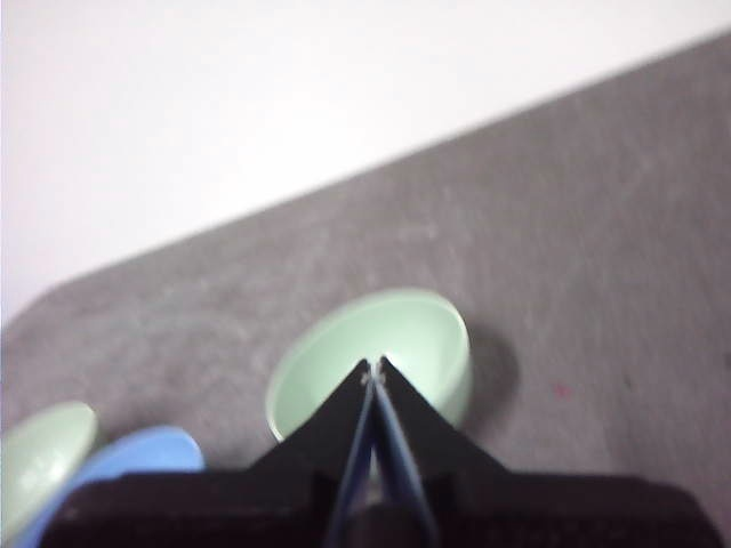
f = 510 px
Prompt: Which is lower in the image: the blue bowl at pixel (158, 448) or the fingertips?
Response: The blue bowl at pixel (158, 448) is lower in the image.

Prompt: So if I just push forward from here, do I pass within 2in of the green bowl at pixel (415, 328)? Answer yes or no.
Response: No.

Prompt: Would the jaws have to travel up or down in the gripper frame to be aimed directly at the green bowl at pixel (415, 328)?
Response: You'd move down.

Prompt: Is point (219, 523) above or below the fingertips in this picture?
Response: Point (219, 523) appears below the fingertips in the picture.

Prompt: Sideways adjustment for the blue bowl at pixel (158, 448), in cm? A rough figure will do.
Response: It comes to 15cm to the left.

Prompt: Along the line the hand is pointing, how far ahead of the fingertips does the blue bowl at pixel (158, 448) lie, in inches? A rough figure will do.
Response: Roughly 7in.

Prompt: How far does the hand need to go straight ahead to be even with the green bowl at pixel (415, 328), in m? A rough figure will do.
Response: Estimated 0.22m.

